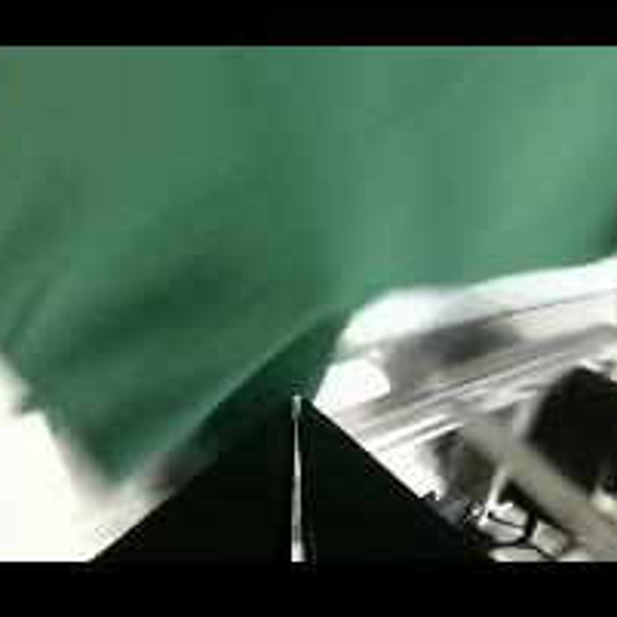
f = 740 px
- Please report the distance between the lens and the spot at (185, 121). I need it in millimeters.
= 246
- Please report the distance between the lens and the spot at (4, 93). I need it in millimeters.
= 200
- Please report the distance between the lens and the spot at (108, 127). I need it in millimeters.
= 228
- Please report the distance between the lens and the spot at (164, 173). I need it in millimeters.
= 251
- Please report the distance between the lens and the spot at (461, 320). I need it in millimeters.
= 491
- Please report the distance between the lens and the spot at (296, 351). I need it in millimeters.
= 306
